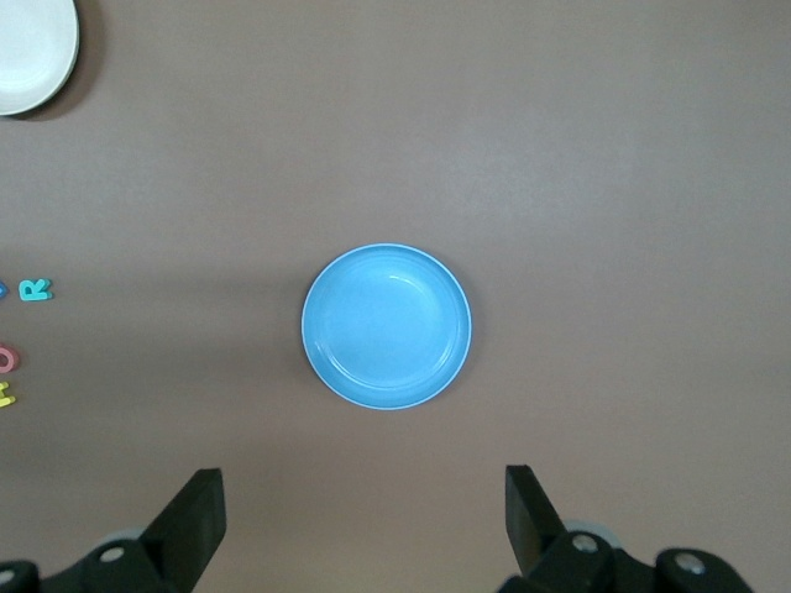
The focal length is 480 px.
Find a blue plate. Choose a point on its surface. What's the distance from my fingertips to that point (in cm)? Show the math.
Where the fingertips would meet: pixel (366, 472), depth ≈ 16.4 cm
Blue plate: pixel (386, 326), depth ≈ 57.2 cm
Ahead = object depth - fingertip depth = 57.2 - 16.4 = 40.8 cm
Right of the fingertips ≈ -0.4 cm
Down from the fingertips ≈ -2.6 cm
Distance = √(ahead² + right² + down²) = √(40.8² + (-0.4)² + (-2.6)²) = 40.9 cm
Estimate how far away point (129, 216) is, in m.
0.571
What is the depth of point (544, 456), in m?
0.598
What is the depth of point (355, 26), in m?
0.530
